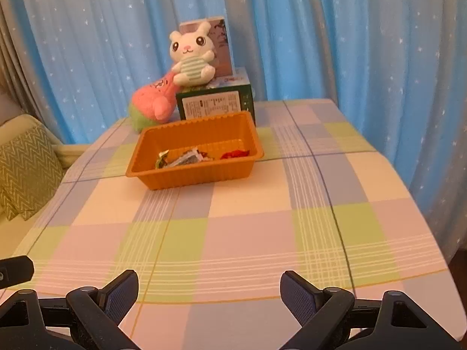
Considering only the image's vertical axis, the way the white bunny plush at (192, 50) lies from the orange tray at (215, 135) is up.
To get the green box at (223, 94) to the position of the orange tray at (215, 135), move it in camera terms 2.3 centimetres to the left, 11.7 centimetres down and 1.5 centimetres back.
The vertical direction in the picture that takes the white bunny plush at (192, 50) to the pink plush at (152, 104) is down.
